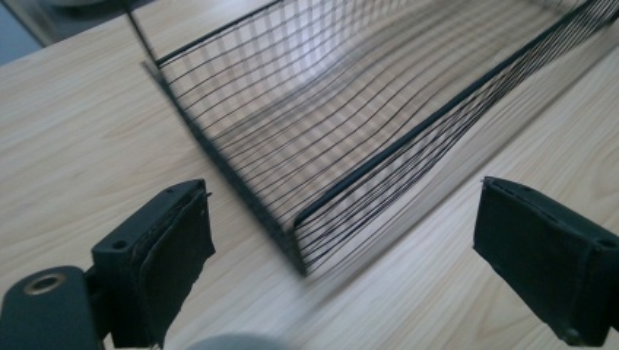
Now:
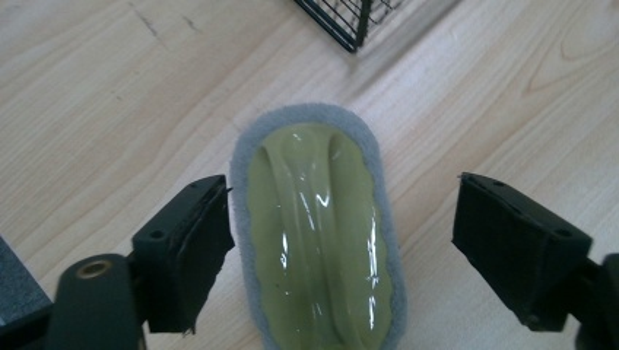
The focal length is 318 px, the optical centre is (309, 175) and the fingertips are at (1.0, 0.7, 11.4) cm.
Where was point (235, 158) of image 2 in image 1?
out of view
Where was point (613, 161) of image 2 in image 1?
out of view
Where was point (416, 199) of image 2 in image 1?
out of view
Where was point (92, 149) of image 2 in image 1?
out of view
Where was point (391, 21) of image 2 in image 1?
[345, 244]
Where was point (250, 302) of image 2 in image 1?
out of view
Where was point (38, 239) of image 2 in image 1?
out of view
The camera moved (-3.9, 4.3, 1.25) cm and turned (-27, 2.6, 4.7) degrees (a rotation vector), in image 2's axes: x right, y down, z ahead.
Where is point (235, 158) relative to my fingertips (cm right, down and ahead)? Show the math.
Same point in image 1: out of view, so can't triangulate
Depth ≈ 18.5 cm
Right of the camera = (x − centre x) × depth / focal length = (235 − 309) × 18.5 / 318 = -4.3 cm
Down from the camera = (y − centre y) × depth / focal length = (158 − 175) × 18.5 / 318 = -1.0 cm
Offset = (right, down, depth) − fingertips = (-4.3, -1.0, 18.5) − (1.0, 0.7, 11.4) = (-5.3, -1.7, 7.1) cm
Between the fingers? no
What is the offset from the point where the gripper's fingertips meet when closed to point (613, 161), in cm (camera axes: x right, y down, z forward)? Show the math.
Same point in image 1: out of view, so can't triangulate
Depth ≈ 17.3 cm
Right of the camera ≈ 16.7 cm
Down from the camera ≈ -0.8 cm
Offset = (right, down, depth) − fingertips = (16.7, -0.8, 17.3) − (1.0, 0.7, 11.4) = (15.7, -1.5, 5.9) cm
Between the fingers? no
